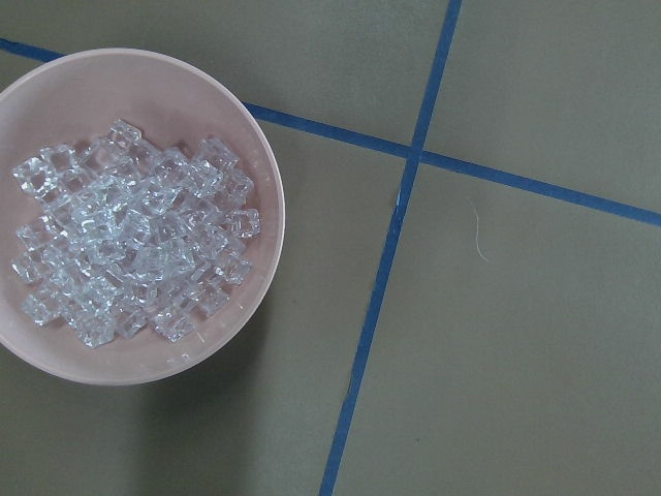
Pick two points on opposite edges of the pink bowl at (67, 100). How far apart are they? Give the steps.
Actual span ≈ 19.8 cm
Edges: (142, 51), (142, 381)
Span in the image = 381 - 51 = 330 px
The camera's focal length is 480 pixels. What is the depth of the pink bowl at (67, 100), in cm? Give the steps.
Depth = focal length × actual span / span in the image = 480 × 19.8 / 330 = 28.8 cm
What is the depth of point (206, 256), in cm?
34.0
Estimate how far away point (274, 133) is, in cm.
38.3
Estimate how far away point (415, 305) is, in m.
0.383
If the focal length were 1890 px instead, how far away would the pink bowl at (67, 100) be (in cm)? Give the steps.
Depth = focal length × actual span / span in the image = 1890 × 19.8 / 330 = 113.4 cm
